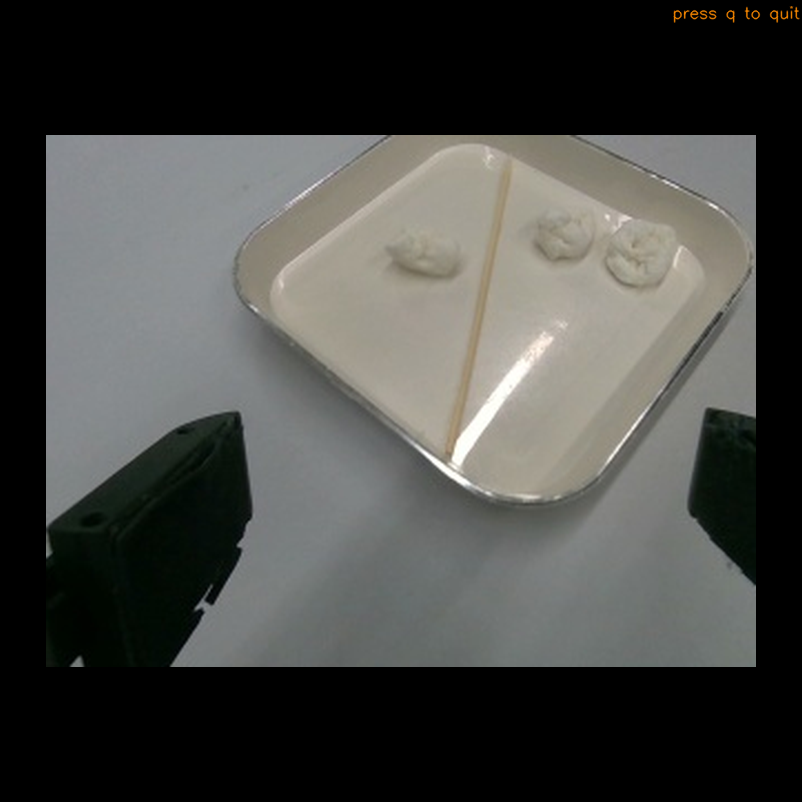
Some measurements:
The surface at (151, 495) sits 6.5 cm from the camera.
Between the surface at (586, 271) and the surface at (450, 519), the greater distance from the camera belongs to the surface at (586, 271).
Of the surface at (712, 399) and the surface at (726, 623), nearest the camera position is the surface at (726, 623).
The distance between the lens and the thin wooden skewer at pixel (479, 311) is 18.0 cm.
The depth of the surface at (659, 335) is 17.1 cm.
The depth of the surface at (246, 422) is 16.5 cm.
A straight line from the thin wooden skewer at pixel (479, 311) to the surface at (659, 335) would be 6.6 cm long.
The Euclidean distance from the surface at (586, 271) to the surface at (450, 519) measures 11.3 cm.
